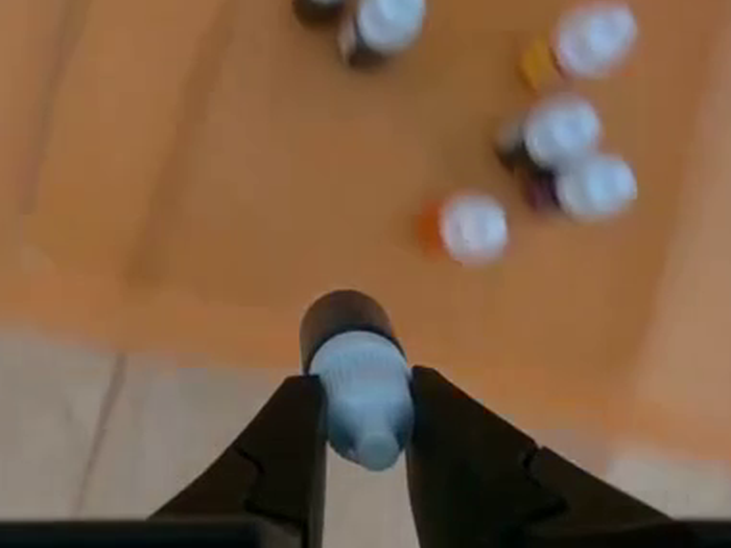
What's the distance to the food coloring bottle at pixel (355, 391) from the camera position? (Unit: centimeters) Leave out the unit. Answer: 9.1
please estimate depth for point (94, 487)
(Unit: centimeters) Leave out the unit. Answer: 20.9
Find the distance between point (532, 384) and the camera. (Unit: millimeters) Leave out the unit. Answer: 237
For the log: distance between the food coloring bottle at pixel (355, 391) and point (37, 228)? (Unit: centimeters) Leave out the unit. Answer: 15.9
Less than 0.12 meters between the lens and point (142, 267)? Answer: No.
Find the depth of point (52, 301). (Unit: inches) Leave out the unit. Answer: 8.0
